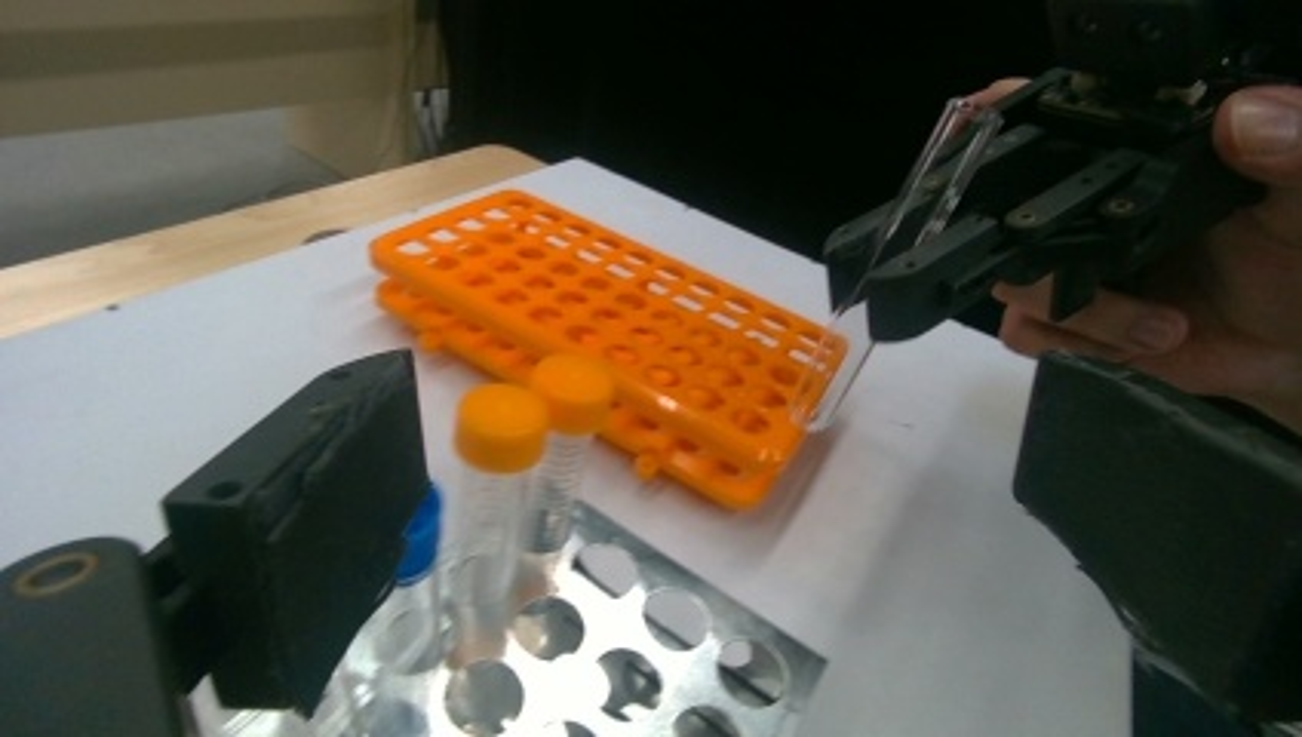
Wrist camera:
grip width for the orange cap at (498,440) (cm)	1.9
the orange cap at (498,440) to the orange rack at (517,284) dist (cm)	21.3
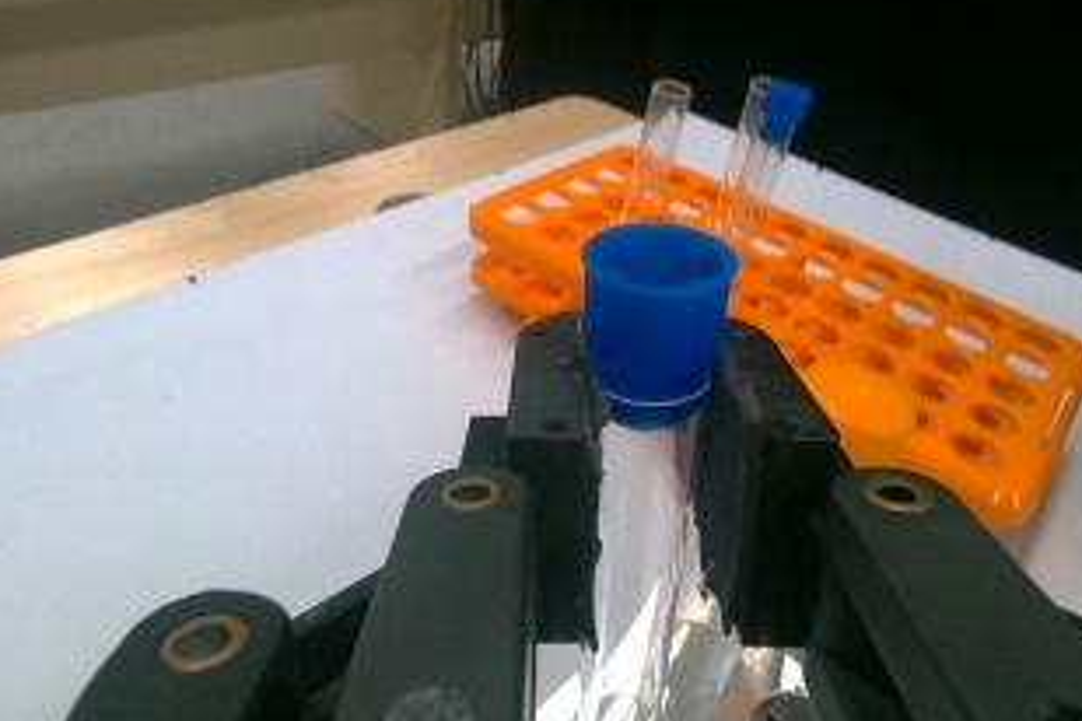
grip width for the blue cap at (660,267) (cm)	1.7
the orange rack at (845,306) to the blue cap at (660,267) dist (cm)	23.4
